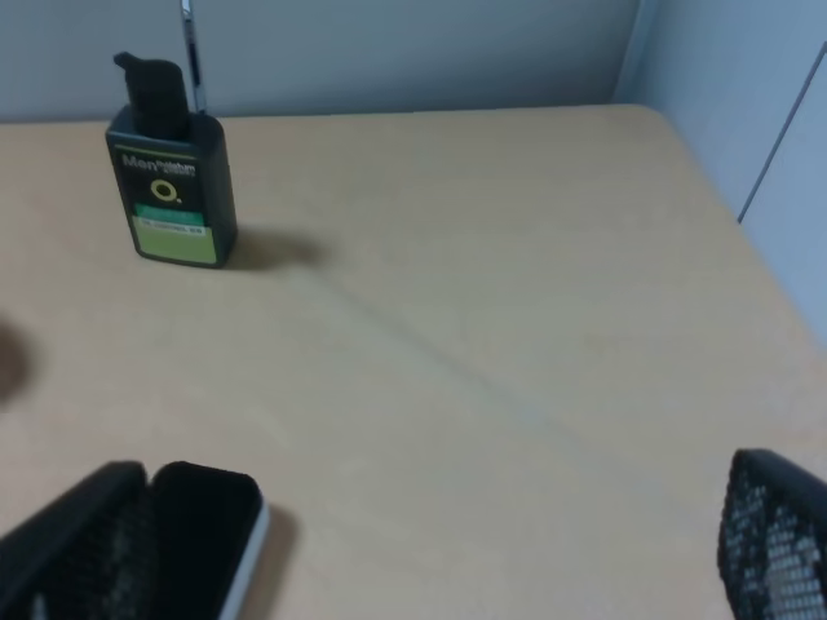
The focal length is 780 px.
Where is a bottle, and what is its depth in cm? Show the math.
Pixel: (168, 151)
Opposite edges: (153, 60), (184, 264)
Size in the image = sqrt((184 - 153)^2 + (264 - 60)^2) = 206 px
Physical size ≈ 13.4 cm
Distance = focal length * physical size / size in the image = 780 * 13.4 / 206 = 50.7 cm
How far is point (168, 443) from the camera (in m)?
0.439
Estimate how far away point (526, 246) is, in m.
0.580
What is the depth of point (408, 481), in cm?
43.4
